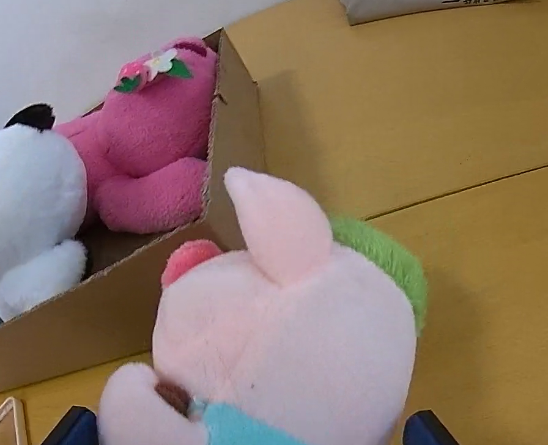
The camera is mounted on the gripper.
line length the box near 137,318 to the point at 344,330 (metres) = 0.15
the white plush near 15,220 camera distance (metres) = 0.23
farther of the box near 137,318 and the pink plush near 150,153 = pink plush
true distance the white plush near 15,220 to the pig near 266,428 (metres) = 0.24
